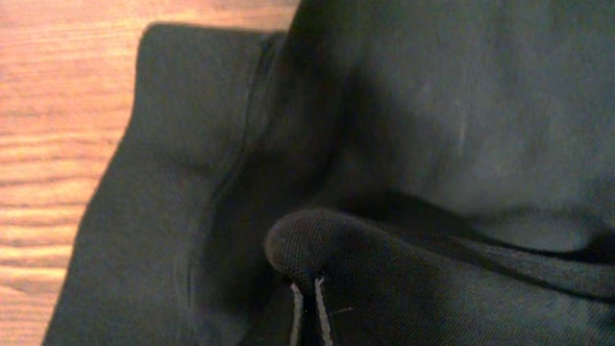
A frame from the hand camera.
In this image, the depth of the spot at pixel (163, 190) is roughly 6 inches.
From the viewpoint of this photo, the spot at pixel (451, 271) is 5 inches away.
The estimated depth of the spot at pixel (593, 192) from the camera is 5 inches.
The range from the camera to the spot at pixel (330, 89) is 6 inches.
